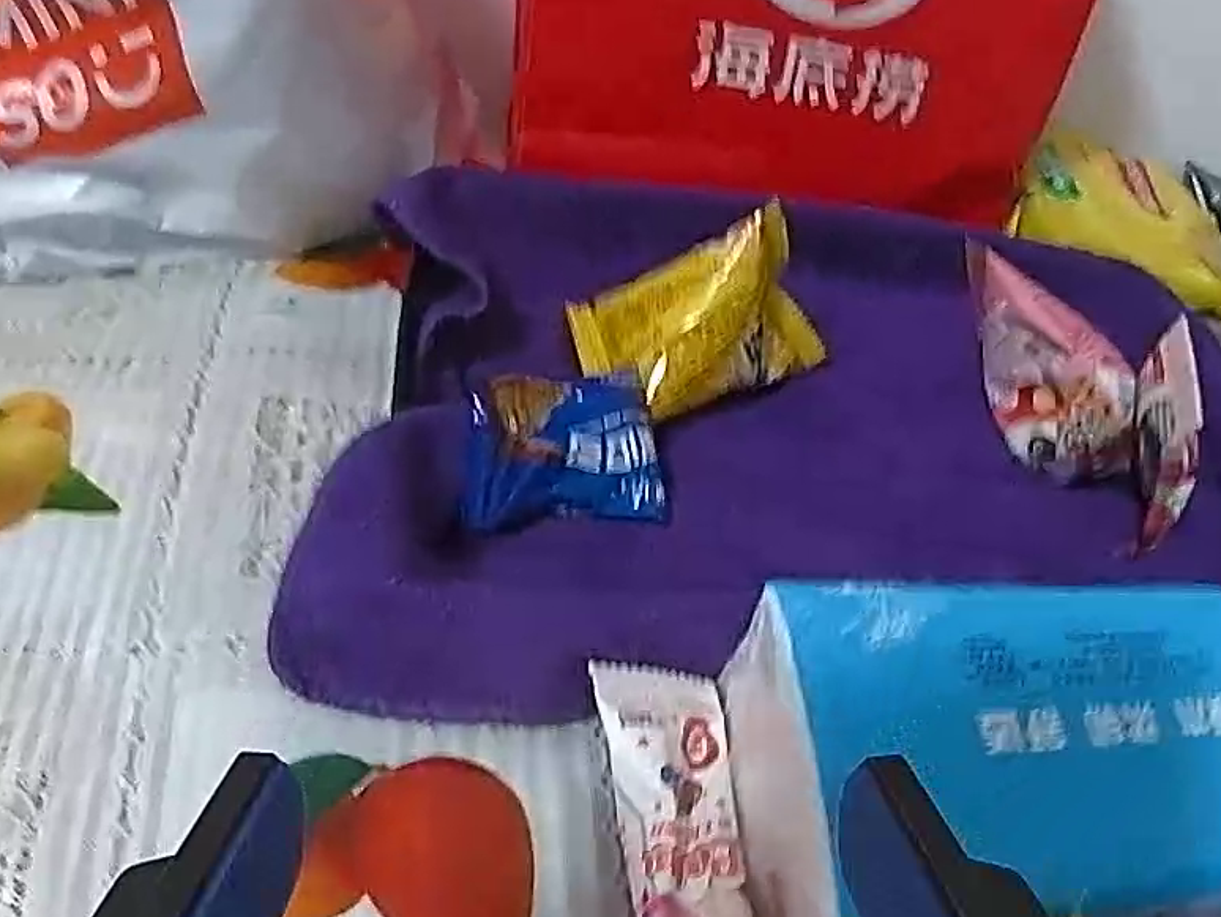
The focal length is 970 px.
Considering the gripper fingers open to 20 mm, is the small blue packet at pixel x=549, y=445 too wide to fit between them? Yes or no?
Yes

In the wrist camera's frame, what's the left/right, up/down and forward/back translation from the small blue packet at pixel x=549, y=445 to the yellow snack at pixel x=707, y=325?
Right by 49 mm, then up by 40 mm, then forward by 25 mm

